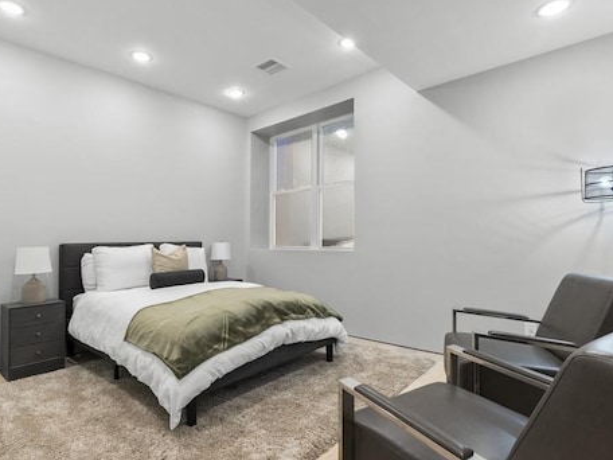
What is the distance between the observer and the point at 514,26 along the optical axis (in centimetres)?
264

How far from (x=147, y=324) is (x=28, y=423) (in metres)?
0.86

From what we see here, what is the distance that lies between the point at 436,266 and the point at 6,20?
430 cm

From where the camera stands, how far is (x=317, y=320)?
305cm

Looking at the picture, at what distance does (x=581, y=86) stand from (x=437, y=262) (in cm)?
174

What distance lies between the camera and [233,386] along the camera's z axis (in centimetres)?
265

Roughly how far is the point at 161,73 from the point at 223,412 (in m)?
3.44

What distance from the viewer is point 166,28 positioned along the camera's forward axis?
308 centimetres

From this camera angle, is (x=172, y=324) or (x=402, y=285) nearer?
(x=172, y=324)

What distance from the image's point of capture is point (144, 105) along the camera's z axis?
13.5ft

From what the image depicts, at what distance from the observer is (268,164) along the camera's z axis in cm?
547

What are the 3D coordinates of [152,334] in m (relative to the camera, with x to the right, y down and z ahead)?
(-1.01, 0.68, 2.28)

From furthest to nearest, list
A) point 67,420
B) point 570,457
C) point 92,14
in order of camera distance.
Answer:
point 92,14 > point 67,420 > point 570,457

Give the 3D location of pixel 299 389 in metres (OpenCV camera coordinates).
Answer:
(-0.06, 1.17, 2.62)

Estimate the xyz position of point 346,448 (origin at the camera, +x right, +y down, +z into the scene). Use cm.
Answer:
(14, 79, 129)

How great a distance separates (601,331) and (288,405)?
1802 millimetres

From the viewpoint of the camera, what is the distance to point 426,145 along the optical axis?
366cm

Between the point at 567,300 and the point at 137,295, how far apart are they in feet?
10.5

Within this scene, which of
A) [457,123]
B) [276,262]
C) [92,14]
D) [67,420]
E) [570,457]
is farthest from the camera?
[276,262]

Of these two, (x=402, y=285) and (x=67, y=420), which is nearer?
(x=67, y=420)

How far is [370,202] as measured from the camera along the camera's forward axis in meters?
4.04

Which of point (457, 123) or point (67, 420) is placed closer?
point (67, 420)

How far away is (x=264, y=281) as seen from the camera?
5.06 m
